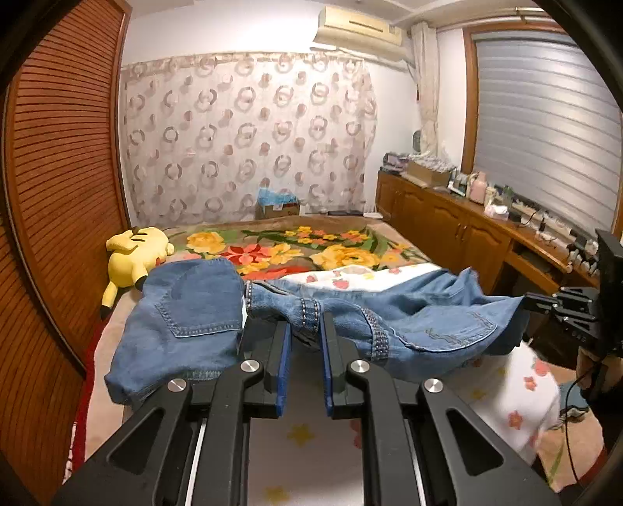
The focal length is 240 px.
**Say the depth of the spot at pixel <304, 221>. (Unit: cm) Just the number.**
148.5

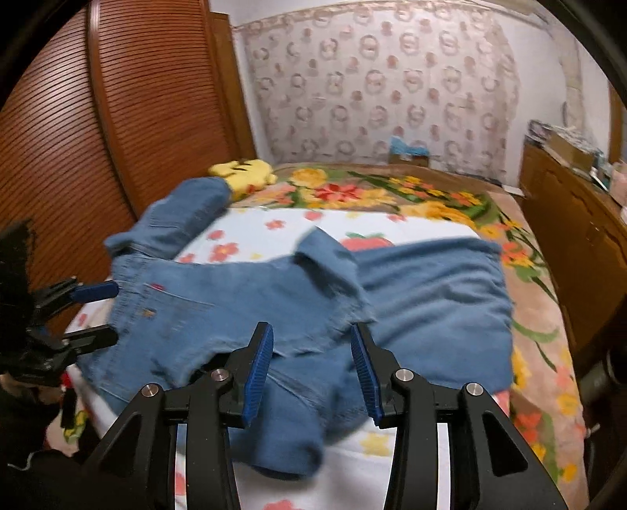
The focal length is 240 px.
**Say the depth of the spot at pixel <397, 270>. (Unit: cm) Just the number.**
27.9

